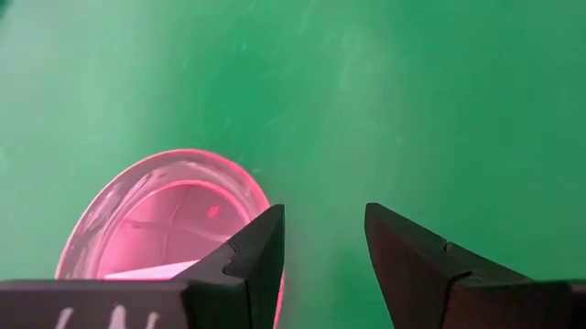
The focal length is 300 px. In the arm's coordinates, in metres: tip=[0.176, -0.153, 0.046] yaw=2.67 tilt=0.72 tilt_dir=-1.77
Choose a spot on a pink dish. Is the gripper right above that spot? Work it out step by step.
Pink dish: pixel (164, 219)
Where the gripper would land: (339, 236)
Offset right in the image ≈ -0.110 m
Offset up in the image ≈ 0.013 m
Image right, in the arm's axes = (cos(yaw), sin(yaw)) = (cos(2.67), sin(2.67)) = (-0.891, 0.454)
Image up, in the arm's axes = (-sin(yaw), cos(yaw)) = (-0.454, -0.891)
Move = offset right × image right + offset up × image up = -0.110 × (-0.891, 0.454) + 0.013 × (-0.454, -0.891) = (0.092, -0.062) m
Goal = tip + move = (0.176, -0.153) + (0.092, -0.062) = (0.268, -0.215) m
Distance to move = √(0.092² + (-0.062)²) = 0.111 m
Lined up (within 0.02 m)? 0.111 ≥ 0.02, so no
